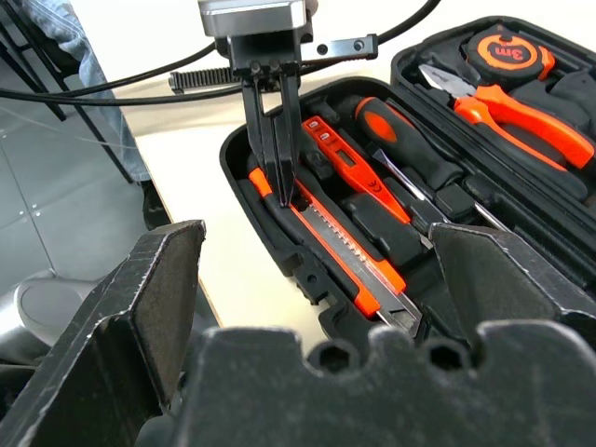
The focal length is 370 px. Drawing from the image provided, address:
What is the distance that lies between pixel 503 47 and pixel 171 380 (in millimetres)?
334

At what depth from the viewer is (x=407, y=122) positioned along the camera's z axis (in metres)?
0.25

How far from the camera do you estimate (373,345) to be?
5.1 cm

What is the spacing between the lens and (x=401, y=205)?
222mm

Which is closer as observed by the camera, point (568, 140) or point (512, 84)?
point (568, 140)

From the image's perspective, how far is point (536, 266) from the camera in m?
0.07

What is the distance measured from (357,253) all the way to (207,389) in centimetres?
16.4

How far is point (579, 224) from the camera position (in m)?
0.20

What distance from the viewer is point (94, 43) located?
376 millimetres

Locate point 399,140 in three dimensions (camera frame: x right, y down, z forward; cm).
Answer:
(6.9, -5.3, 24.2)

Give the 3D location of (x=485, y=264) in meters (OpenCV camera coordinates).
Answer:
(0.040, 0.009, 0.077)

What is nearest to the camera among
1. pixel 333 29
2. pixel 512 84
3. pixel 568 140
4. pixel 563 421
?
pixel 563 421

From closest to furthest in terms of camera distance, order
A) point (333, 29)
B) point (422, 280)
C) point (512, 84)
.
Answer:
1. point (422, 280)
2. point (512, 84)
3. point (333, 29)

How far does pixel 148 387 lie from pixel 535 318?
6.8 centimetres

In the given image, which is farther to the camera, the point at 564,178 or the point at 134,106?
the point at 134,106

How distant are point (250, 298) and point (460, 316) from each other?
0.14 m

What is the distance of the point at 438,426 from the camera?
0.135ft

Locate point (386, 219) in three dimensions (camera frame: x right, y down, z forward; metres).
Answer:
(0.052, -0.001, 0.211)

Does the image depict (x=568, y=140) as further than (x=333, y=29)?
No

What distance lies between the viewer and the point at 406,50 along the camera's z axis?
0.956 feet

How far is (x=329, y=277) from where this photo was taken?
0.19m

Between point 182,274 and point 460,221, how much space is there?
0.18 metres
